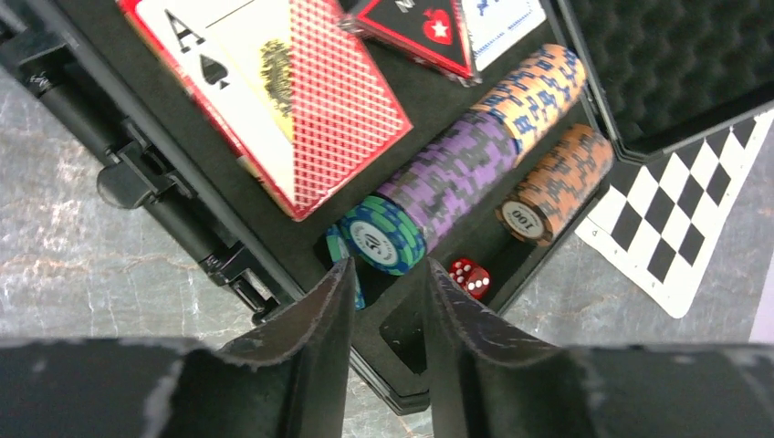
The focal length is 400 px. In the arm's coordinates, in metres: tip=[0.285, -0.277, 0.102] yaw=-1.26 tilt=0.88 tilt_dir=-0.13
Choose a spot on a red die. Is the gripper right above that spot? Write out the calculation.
Red die: at (468, 274)
Spot straight below the gripper: (346, 250)
Gap right in the image ≈ 0.069 m
Gap up in the image ≈ -0.019 m
Image right, in the arm's axes = (cos(yaw), sin(yaw)) = (cos(-1.26), sin(-1.26)) = (0.306, -0.952)
Image up, in the arm's axes = (-sin(yaw), cos(yaw)) = (0.952, 0.306)
Move = gap right × image right + gap up × image up = 0.069 × (0.306, -0.952) + (-0.019) × (0.952, 0.306) = (0.003, -0.072) m
Goal = tip + move = (0.285, -0.277) + (0.003, -0.072) = (0.288, -0.349) m
Length of the move = √(0.003² + (-0.072)²) = 0.072 m
Lined up (within 0.02 m)? 0.072 ≥ 0.02, so no
